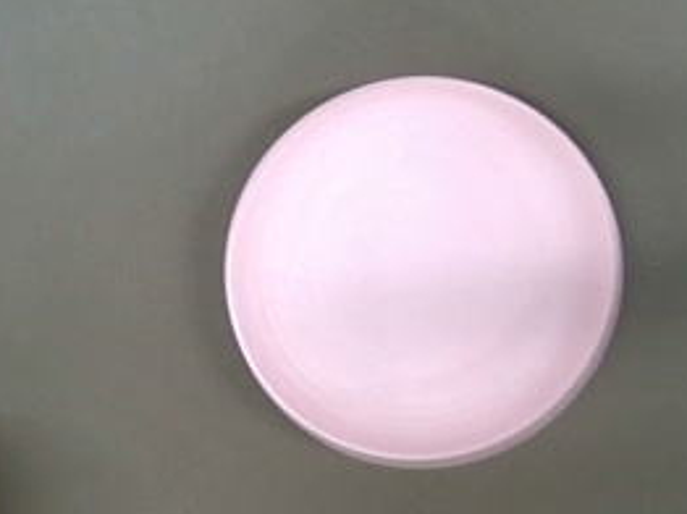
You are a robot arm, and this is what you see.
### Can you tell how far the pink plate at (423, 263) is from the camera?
53 cm

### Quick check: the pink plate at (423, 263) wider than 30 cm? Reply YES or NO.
NO

